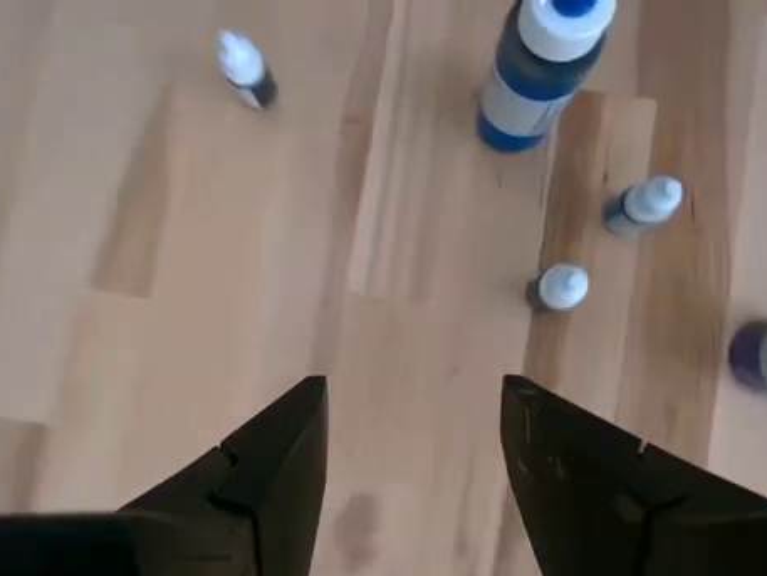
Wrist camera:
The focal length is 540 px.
With the small white-capped dropper bottle at (645, 207) as the reference, is the tiny whitish food coloring bottle at (245, 69) to its left or right in the image?
left
To land on the small white-capped dropper bottle at (645, 207), should the tiny whitish food coloring bottle at (245, 69) move up or down on screen?
down
Suppose the fingers open to 2 inches. Is the small white-capped dropper bottle at (645, 207) narrow enough to slip between them?
yes
